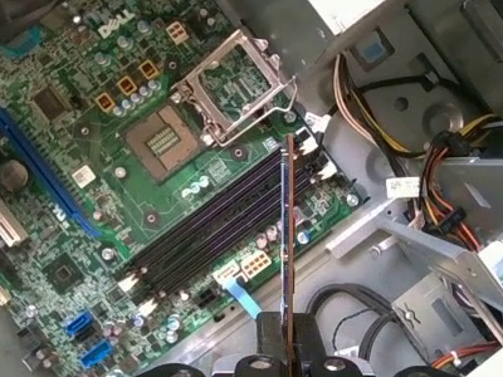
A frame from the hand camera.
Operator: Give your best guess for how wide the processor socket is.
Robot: About 4.0 centimetres
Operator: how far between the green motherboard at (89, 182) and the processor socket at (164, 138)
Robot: About 6.0 centimetres
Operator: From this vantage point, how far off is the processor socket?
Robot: About 34.1 centimetres
